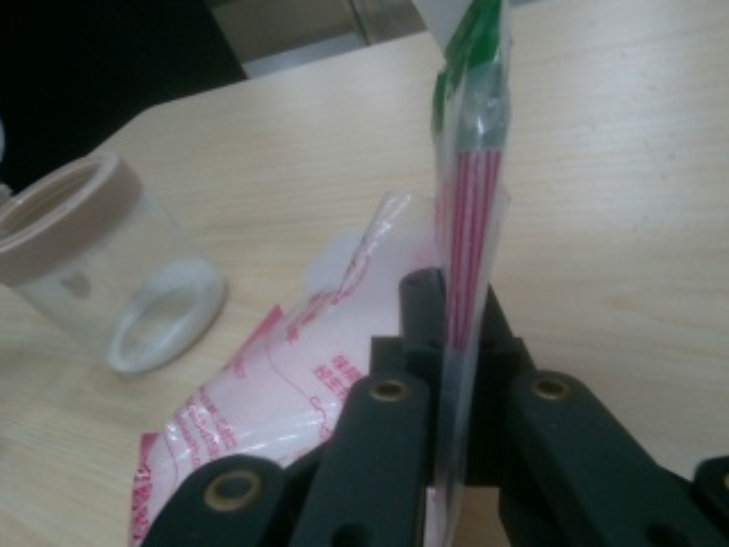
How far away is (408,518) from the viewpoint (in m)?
0.05

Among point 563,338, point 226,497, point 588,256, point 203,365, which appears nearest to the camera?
point 226,497

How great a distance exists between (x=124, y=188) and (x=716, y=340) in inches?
9.82

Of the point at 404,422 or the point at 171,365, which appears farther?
the point at 171,365

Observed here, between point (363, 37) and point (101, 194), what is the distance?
65.16 inches

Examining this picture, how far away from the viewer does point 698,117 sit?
23.0 centimetres

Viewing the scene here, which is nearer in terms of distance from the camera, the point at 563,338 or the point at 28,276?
the point at 563,338

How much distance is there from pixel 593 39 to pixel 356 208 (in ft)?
0.67

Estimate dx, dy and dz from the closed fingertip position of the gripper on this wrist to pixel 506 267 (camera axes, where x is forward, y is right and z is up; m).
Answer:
(0.103, 0.048, 0.011)

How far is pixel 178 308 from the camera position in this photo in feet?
0.87

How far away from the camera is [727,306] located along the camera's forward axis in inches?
6.20

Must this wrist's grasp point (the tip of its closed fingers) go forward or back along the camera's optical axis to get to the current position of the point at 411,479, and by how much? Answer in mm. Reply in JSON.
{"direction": "back", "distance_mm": 57}

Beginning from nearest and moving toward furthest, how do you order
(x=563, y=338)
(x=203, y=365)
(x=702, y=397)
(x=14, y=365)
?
(x=702, y=397)
(x=563, y=338)
(x=203, y=365)
(x=14, y=365)

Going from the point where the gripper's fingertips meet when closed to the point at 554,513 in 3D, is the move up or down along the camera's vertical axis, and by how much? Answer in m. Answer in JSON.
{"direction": "down", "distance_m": 0.019}

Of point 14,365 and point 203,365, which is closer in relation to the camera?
point 203,365

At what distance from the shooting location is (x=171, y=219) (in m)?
0.27

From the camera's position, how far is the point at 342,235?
0.29 m

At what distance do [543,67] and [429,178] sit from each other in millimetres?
126

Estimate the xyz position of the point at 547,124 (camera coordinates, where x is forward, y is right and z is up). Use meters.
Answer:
(0.280, 0.106, 0.086)

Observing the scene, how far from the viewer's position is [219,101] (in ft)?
1.95

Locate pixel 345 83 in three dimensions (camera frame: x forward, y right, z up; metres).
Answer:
(0.466, -0.018, 0.179)

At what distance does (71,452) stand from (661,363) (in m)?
0.27

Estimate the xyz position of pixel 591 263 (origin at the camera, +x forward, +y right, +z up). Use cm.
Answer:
(19.6, 9.2, 0.4)

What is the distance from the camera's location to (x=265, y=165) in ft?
1.33

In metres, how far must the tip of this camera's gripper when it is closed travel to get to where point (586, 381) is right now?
0.08

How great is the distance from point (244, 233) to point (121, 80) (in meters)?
1.02

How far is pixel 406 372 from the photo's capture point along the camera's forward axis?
0.08 metres
